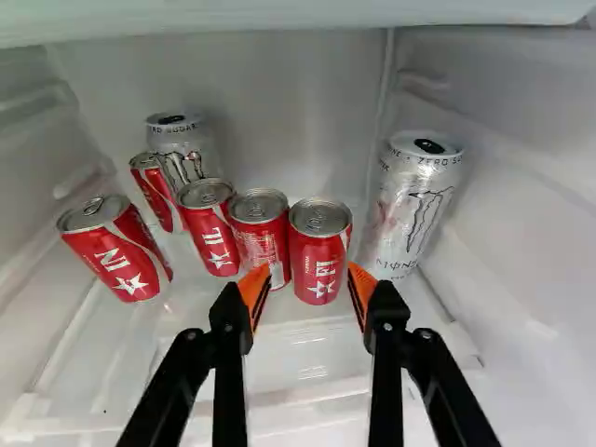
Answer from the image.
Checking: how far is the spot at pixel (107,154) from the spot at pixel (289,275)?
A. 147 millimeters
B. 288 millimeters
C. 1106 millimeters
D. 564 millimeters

B.

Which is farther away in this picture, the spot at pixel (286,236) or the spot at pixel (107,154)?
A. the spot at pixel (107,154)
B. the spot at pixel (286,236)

A.

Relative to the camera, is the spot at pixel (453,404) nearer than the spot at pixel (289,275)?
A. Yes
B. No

A.

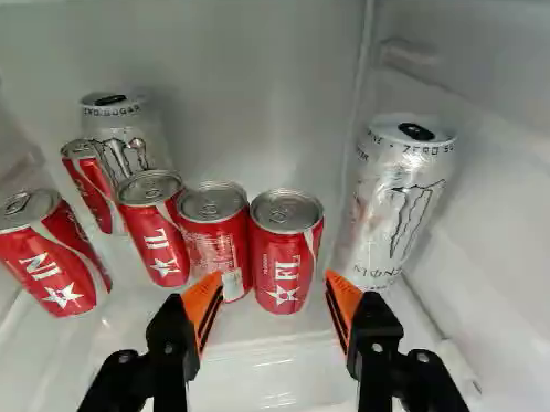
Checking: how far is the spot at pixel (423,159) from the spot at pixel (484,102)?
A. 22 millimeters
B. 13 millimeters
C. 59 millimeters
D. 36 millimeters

C.

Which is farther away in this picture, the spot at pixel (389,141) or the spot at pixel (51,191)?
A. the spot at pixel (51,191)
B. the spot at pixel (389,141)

A.

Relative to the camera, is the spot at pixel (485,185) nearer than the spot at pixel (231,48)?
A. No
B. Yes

B.

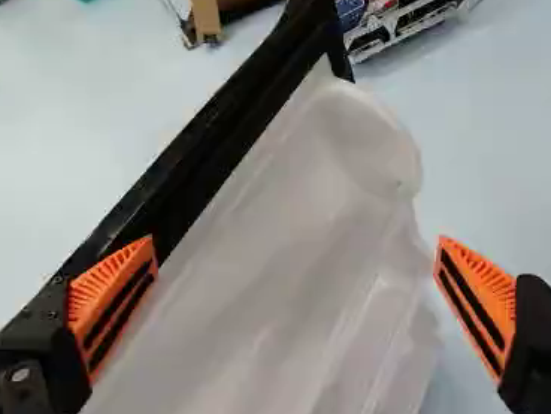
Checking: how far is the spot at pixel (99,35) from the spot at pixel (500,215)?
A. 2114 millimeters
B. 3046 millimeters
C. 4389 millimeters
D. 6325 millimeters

B.

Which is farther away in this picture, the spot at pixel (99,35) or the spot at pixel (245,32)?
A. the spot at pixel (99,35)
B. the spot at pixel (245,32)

A.

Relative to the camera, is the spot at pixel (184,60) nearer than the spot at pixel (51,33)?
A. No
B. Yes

B.

